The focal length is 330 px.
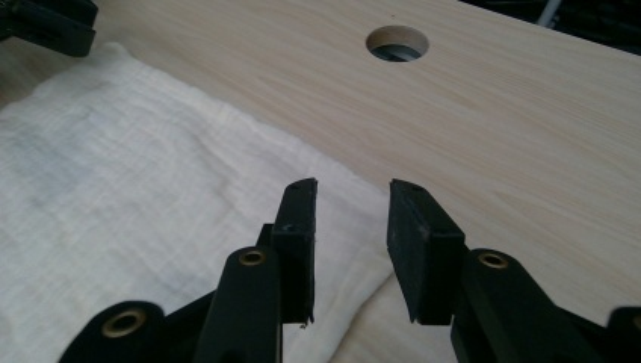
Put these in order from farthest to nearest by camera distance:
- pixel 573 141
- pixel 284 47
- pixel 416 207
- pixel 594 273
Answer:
pixel 284 47 → pixel 573 141 → pixel 594 273 → pixel 416 207

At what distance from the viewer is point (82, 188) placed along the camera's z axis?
198 mm

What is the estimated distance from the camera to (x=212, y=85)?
0.245 meters

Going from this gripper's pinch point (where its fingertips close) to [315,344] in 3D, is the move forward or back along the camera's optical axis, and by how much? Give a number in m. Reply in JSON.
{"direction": "forward", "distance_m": 0.032}

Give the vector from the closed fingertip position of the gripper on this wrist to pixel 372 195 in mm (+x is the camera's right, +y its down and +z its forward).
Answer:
(21, 2, 72)

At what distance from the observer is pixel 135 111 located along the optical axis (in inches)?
9.22

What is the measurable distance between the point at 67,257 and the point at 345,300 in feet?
0.486

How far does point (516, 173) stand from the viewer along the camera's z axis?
0.613ft

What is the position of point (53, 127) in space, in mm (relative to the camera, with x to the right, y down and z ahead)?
(-187, -38, 229)

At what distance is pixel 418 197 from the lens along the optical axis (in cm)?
8.9

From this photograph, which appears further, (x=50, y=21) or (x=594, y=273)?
(x=50, y=21)

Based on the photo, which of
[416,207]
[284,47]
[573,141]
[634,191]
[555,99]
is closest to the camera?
[416,207]

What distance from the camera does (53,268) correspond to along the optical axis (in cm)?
17.0

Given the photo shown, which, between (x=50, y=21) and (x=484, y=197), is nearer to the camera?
(x=484, y=197)

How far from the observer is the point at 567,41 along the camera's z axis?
24.9cm

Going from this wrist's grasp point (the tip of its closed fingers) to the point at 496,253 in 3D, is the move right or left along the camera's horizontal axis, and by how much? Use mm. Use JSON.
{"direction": "right", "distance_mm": 29}

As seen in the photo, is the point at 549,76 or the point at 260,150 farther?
the point at 549,76

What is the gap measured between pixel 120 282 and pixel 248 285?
0.454ft

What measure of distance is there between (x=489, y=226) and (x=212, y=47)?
0.800 ft

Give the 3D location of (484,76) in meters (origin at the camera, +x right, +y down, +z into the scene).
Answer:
(0.117, -0.075, 0.233)

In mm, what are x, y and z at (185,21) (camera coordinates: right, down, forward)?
(-122, -144, 296)

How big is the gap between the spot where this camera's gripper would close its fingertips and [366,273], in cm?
6.3

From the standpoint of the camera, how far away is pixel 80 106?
0.240 meters

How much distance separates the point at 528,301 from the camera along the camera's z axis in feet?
0.186

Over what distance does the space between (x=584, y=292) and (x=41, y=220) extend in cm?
28.4

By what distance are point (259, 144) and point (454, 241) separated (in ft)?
0.521

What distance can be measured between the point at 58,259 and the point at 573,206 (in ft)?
0.902
